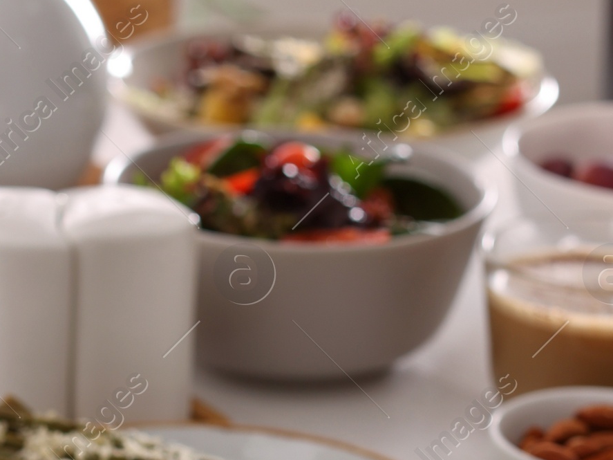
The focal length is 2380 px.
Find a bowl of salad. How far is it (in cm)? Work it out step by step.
Pixel: (335, 81)
Edge pixels: (109, 75), (557, 88)
Apparent size = √((557 - 109)² + (88 - 75)²) = 448 px
Physical size ≈ 25.9 cm
Distance = focal length × physical size / apparent size = 2380 × 25.9 / 448 = 137.6 cm
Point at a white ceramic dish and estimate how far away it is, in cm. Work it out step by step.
Pixel: (171, 61)
Edge pixels: (108, 71), (552, 104)
Apparent size = √((552 - 108)² + (104 - 71)²) = 445 px
Physical size ≈ 26.4 cm
Distance = focal length × physical size / apparent size = 2380 × 26.4 / 445 = 141.2 cm
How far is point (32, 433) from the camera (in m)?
0.97
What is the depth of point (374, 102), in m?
1.36
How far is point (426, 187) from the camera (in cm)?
116.8
